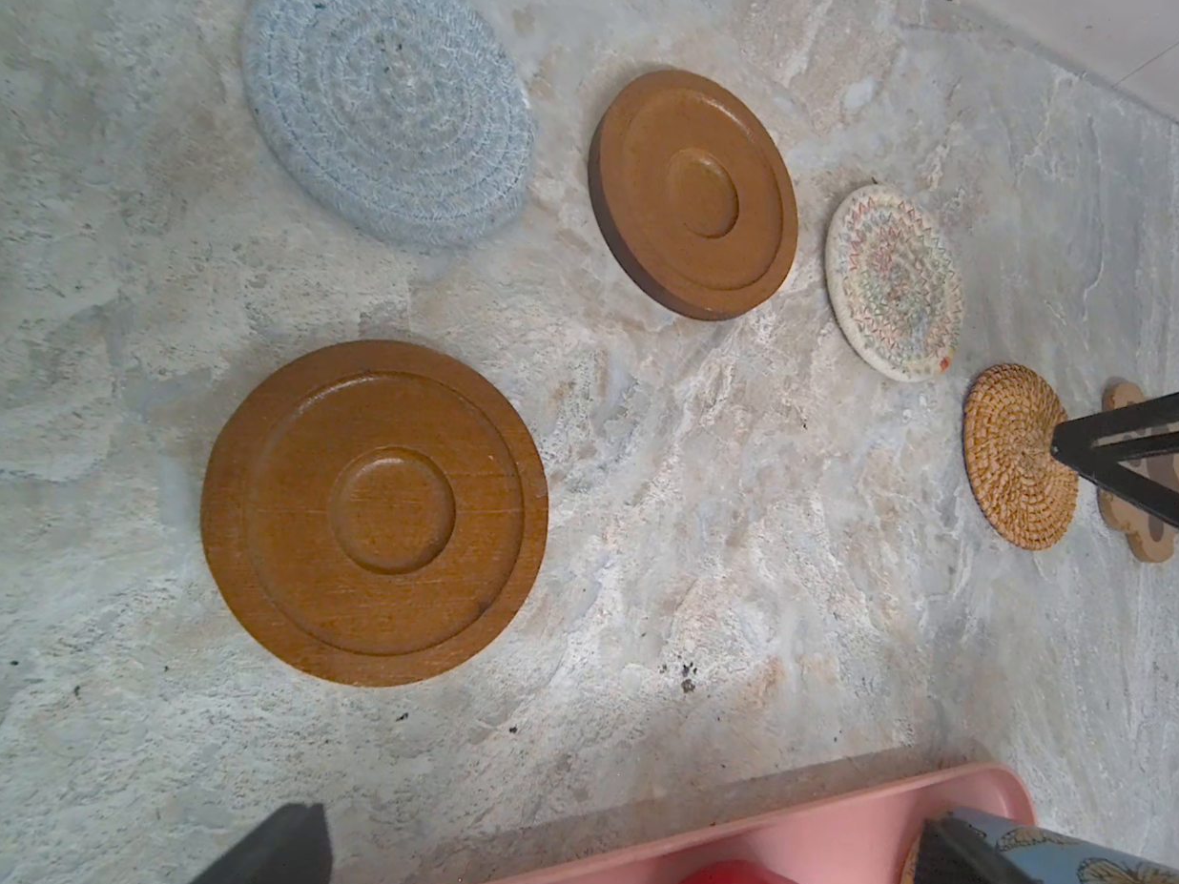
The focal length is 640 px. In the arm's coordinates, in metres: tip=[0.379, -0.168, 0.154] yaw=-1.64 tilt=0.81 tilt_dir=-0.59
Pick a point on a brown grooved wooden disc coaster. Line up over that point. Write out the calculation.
Brown grooved wooden disc coaster: pixel (372, 483)
Spot straight below the gripper: (421, 713)
Error right in the picture ≈ -0.022 m
Error up in the picture ≈ 0.073 m
Picture right, in the arm's axes = (cos(yaw), sin(yaw)) = (cos(-1.64), sin(-1.64)) = (-0.069, -0.998)
Picture up, in the arm's axes = (-sin(yaw), cos(yaw)) = (0.998, -0.069)
Move = error right * picture right + error up * picture up = -0.022 * (-0.069, -0.998) + 0.073 * (0.998, -0.069) = (0.074, 0.017) m
Goal = tip + move = (0.379, -0.168) + (0.074, 0.017) = (0.453, -0.151) m
Distance to move = sqrt(0.074^2 + 0.017^2) = 0.076 m
Already lined up (within 0.02 m)? 0.076 >= 0.02, so no
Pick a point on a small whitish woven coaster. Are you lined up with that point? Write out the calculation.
Small whitish woven coaster: pixel (894, 283)
Spot straight below the gripper: (421, 713)
Error right in the picture ≈ 0.240 m
Error up in the picture ≈ 0.197 m
Picture right, in the arm's axes = (cos(yaw), sin(yaw)) = (cos(-1.64), sin(-1.64)) = (-0.069, -0.998)
Picture up, in the arm's axes = (-sin(yaw), cos(yaw)) = (0.998, -0.069)
Move = error right * picture right + error up * picture up = 0.240 * (-0.069, -0.998) + 0.197 * (0.998, -0.069) = (0.180, -0.253) m
Goal = tip + move = (0.379, -0.168) + (0.180, -0.253) = (0.559, -0.421) m
Distance to move = sqrt(0.180^2 + (-0.253)^2) = 0.310 m
Lined up (within 0.02 m)? 0.310 >= 0.02, so no
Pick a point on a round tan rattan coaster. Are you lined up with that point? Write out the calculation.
Round tan rattan coaster: pixel (1021, 483)
Spot straight below the gripper: (421, 713)
Error right in the picture ≈ 0.341 m
Error up in the picture ≈ 0.101 m
Picture right, in the arm's axes = (cos(yaw), sin(yaw)) = (cos(-1.64), sin(-1.64)) = (-0.069, -0.998)
Picture up, in the arm's axes = (-sin(yaw), cos(yaw)) = (0.998, -0.069)
Move = error right * picture right + error up * picture up = 0.341 * (-0.069, -0.998) + 0.101 * (0.998, -0.069) = (0.077, -0.347) m
Goal = tip + move = (0.379, -0.168) + (0.077, -0.347) = (0.456, -0.515) m
Distance to move = sqrt(0.077^2 + (-0.347)^2) = 0.355 m
Lined up (within 0.02 m)? 0.355 >= 0.02, so no
